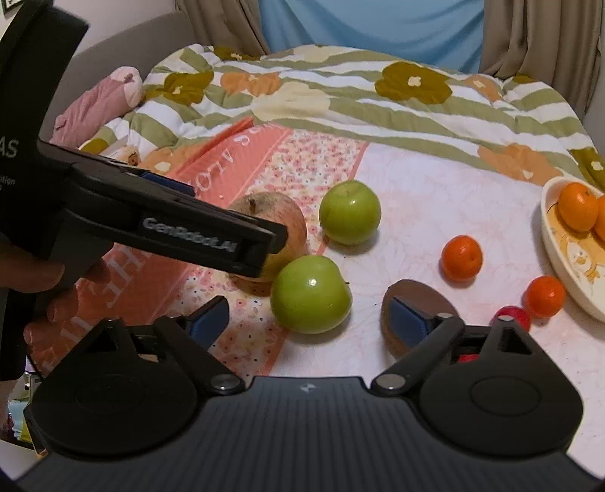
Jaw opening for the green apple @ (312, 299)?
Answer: Best guess: 5.2 centimeters.
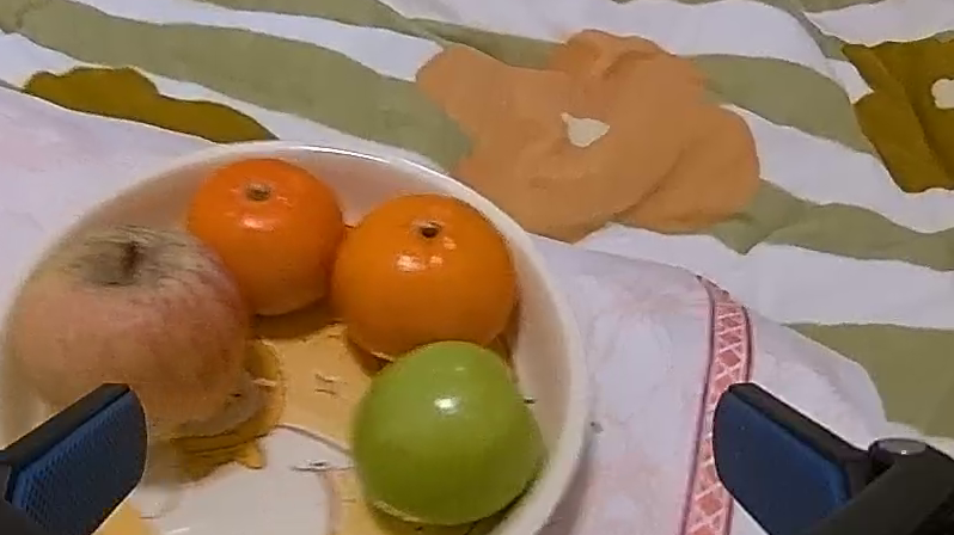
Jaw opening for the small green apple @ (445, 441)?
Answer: Best guess: 5.3 centimeters.
